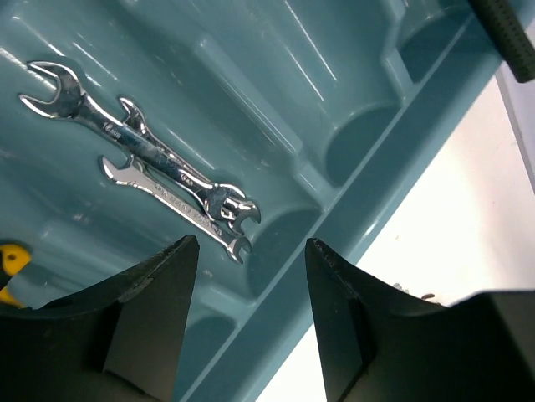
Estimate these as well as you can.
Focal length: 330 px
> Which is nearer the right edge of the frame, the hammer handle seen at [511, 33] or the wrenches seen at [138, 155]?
the hammer handle
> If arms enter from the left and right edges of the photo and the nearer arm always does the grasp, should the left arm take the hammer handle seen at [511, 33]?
no
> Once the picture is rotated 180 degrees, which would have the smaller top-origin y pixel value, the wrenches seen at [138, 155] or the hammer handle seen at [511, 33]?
the wrenches
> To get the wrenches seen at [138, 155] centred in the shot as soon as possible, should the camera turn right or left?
left
